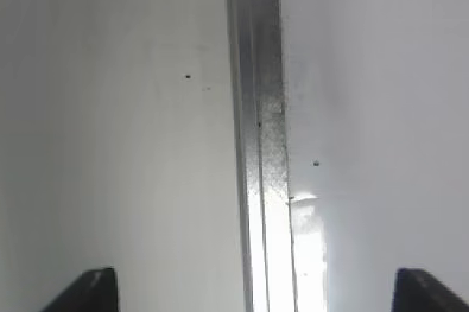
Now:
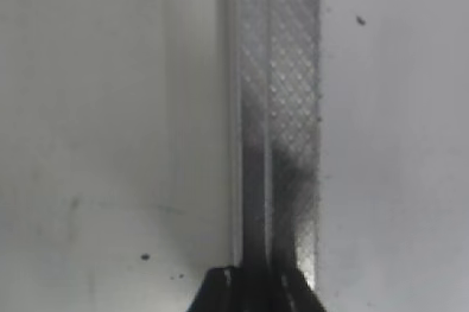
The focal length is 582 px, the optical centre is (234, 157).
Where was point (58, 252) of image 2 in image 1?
[130, 79]
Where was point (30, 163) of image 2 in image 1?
[113, 27]
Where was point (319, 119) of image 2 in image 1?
out of view
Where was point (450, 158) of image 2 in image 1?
[346, 12]
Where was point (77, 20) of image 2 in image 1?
out of view
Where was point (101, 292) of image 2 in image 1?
[154, 103]
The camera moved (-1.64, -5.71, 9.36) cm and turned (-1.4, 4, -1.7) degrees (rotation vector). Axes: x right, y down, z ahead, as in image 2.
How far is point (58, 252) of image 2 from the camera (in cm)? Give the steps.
Match in image 1: (130, 79)
Lens distortion: small
With the camera's turn undone = (130, 79) rotated by (1.4, -4, 1.7) degrees = (90, 59)
Disparity in y = 59 − 252 = -193 px
Pixels from centre = 59 − 157 = -98 px
Depth = (focal length × move down − pixels from centre × move ahead) / disparity = (582 × (-5.71) − (-98) × 9.36) / (-193) = (-3323.22 − (-917.28)) / (-193) = -2405.94 / (-193) = 12.5 cm
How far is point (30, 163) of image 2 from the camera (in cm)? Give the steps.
Match in image 1: (113, 27)
Lens distortion: small
With the camera's turn undone = (113, 27) rotated by (1.4, -4, 1.7) degrees = (73, 5)
Disparity in y = 5 − 163 = -158 px
Pixels from centre = 5 − 157 = -152 px
Depth = (focal length × move down − pixels from centre × move ahead) / disparity = (582 × (-5.71) − (-152) × 9.36) / (-158) = (-3323.22 − (-1422.72)) / (-158) = -1900.5 / (-158) = 12.0 cm
